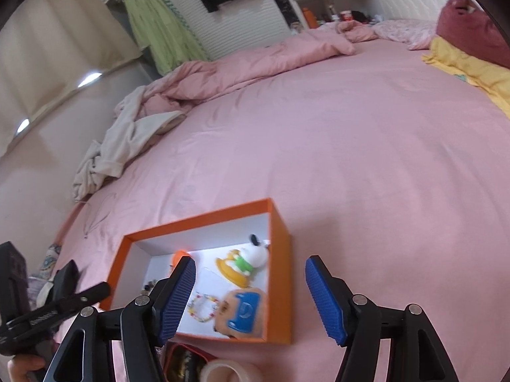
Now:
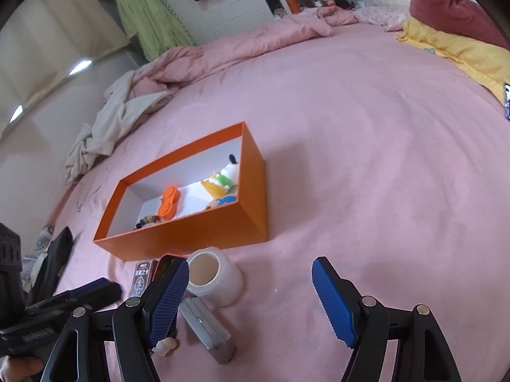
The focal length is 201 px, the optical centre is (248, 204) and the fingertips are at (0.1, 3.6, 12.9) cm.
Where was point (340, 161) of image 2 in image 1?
[382, 254]
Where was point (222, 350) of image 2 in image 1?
out of view
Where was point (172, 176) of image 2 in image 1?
[184, 240]
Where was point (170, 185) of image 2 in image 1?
[181, 248]
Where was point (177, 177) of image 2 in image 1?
[189, 241]
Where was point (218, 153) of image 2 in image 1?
[238, 227]
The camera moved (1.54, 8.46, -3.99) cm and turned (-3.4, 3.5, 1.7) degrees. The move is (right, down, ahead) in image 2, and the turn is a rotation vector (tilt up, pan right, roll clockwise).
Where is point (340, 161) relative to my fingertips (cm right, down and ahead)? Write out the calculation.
Same point in image 1: (382, 254)
Lens distortion: too large to triangulate
Estimated depth: about 21.3 cm
Right of the camera: about 10.8 cm
Down from the camera: about -4.9 cm
From the fingertips = (right, down, depth) - fingertips = (10.8, -4.9, 21.3) - (0.1, 3.6, 12.9) = (10.7, -8.5, 8.4) cm
Between the fingers? no
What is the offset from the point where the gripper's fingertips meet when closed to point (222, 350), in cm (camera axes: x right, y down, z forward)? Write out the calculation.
Same point in image 1: out of view, so can't triangulate
Estimated depth: about 12.4 cm
Right of the camera: about -1.9 cm
Down from the camera: about 11.3 cm
From the fingertips = (right, down, depth) - fingertips = (-1.9, 11.3, 12.4) - (0.1, 3.6, 12.9) = (-2.0, 7.7, -0.5) cm
Between the fingers? no
